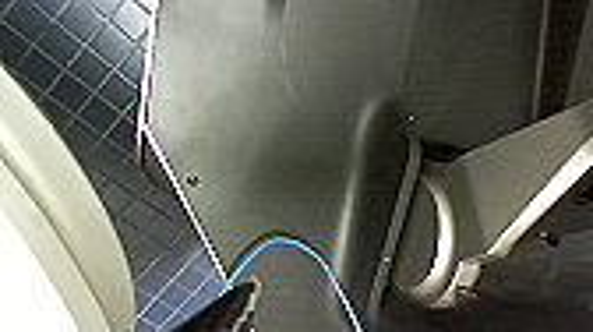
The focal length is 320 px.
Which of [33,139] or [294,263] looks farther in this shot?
[294,263]

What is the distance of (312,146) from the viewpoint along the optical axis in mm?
292

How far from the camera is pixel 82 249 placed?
166 mm

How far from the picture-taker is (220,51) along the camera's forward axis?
266mm

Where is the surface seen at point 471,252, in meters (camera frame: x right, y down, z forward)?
(0.126, 0.055, 0.220)

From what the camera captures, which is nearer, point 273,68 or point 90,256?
point 90,256

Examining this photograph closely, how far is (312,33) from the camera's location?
27.8cm

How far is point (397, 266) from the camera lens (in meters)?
0.286

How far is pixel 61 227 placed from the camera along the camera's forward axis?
0.515 ft

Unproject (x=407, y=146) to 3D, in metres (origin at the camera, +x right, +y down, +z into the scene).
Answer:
(0.098, -0.024, 0.266)

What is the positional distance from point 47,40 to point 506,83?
2.131 feet

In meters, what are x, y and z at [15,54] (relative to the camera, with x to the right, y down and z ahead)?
(-0.429, -0.186, 0.489)

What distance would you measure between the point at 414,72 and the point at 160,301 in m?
0.643

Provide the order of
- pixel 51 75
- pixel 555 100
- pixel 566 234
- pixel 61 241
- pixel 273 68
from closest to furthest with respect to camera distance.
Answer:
pixel 61 241 < pixel 566 234 < pixel 273 68 < pixel 555 100 < pixel 51 75

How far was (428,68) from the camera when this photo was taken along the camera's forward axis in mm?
335

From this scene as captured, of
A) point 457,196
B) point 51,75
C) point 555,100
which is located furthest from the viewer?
point 51,75

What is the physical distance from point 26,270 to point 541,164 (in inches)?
11.03

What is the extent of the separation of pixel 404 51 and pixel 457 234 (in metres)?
0.172

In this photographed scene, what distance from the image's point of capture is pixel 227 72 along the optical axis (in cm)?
26.9

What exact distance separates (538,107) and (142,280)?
0.711m

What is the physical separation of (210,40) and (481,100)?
295 millimetres

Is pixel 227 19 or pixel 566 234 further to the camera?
pixel 227 19

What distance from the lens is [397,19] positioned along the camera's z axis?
29.0cm
